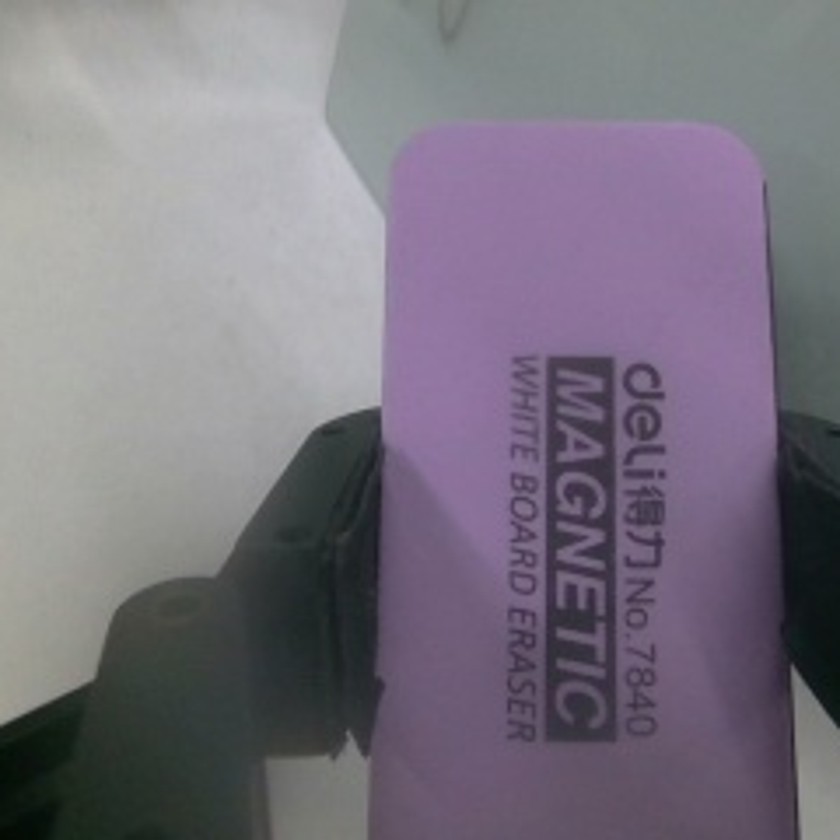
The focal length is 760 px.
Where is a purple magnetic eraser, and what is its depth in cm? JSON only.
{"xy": [586, 705], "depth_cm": 8.6}
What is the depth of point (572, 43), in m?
0.17
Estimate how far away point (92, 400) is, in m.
0.21
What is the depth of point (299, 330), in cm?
22.1
